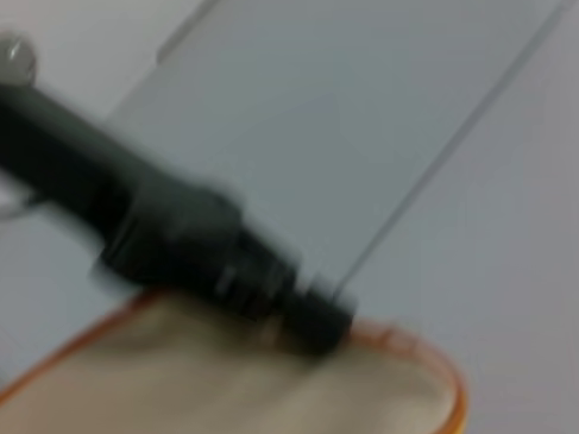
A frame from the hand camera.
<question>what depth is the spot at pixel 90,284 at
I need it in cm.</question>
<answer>75.7 cm</answer>
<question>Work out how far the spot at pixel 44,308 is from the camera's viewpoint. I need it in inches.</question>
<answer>30.0 in</answer>
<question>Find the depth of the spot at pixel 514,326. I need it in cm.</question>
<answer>57.6 cm</answer>
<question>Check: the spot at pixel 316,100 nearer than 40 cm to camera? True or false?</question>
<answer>false</answer>
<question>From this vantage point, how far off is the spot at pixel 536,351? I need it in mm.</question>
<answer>561 mm</answer>
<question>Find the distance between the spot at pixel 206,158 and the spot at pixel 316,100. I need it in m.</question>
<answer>0.134 m</answer>
